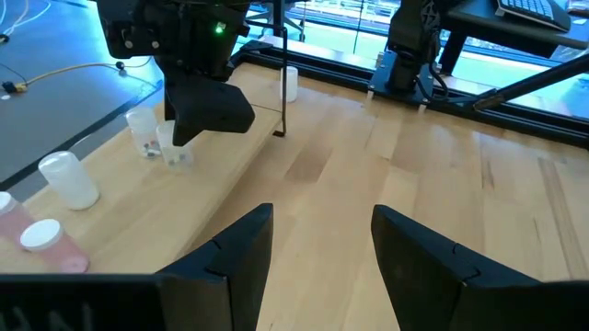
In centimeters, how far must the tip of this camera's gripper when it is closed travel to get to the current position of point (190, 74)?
22.3

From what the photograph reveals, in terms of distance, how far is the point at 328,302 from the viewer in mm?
317

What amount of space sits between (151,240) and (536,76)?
2.156 feet

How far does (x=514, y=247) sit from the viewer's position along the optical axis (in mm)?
379

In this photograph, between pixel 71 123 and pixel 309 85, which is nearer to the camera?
pixel 309 85

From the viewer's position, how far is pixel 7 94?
2.055 m

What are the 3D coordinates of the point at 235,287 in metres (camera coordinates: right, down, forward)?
(-0.013, 0.024, 0.061)

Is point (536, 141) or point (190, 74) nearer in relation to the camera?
point (190, 74)

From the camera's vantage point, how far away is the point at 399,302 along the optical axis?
3.36 inches

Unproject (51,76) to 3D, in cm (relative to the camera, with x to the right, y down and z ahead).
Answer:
(-187.5, -70.1, 224.8)

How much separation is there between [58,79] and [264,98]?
2.459m

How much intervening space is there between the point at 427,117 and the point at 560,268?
323 millimetres

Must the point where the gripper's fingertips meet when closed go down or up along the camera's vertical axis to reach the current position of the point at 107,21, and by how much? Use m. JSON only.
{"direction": "up", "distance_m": 0.132}

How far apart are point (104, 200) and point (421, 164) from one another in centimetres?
45.2

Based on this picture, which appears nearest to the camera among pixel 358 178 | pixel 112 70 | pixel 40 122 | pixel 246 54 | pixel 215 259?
pixel 215 259

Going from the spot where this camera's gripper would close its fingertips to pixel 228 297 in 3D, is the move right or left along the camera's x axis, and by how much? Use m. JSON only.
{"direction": "left", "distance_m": 0.023}

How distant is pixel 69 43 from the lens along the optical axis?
8.779 ft

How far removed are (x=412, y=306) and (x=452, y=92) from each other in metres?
0.647

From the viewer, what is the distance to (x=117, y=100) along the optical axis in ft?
6.838

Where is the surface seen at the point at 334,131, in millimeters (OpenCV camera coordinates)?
(66, -65, 533)

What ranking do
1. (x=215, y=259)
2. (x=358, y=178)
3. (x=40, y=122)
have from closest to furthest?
(x=215, y=259), (x=358, y=178), (x=40, y=122)

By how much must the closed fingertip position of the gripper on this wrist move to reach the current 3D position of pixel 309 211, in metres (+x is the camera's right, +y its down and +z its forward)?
(0.006, 0.039, 0.294)

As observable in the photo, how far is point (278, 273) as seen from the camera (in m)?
0.338

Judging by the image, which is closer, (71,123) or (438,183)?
(438,183)

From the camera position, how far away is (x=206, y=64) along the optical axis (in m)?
0.282

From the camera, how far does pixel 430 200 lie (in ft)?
1.406

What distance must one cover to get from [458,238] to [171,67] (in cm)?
39.0
